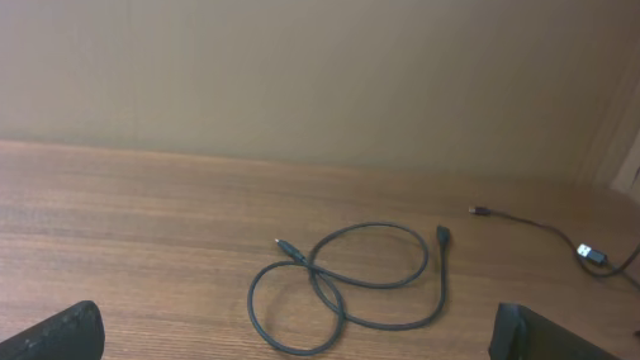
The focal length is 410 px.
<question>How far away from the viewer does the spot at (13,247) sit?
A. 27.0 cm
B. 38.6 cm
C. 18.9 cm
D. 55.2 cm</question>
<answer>B</answer>
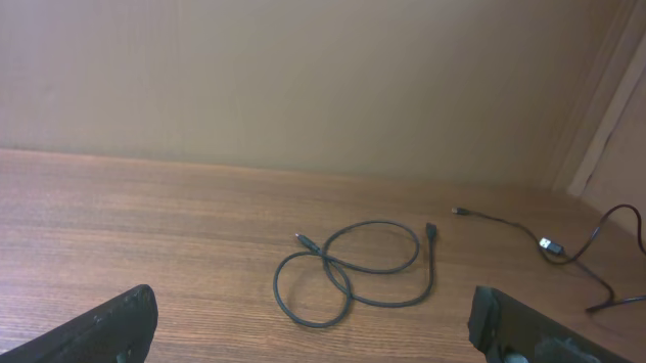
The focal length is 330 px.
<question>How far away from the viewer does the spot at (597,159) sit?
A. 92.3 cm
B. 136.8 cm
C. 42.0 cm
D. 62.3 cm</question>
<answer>D</answer>
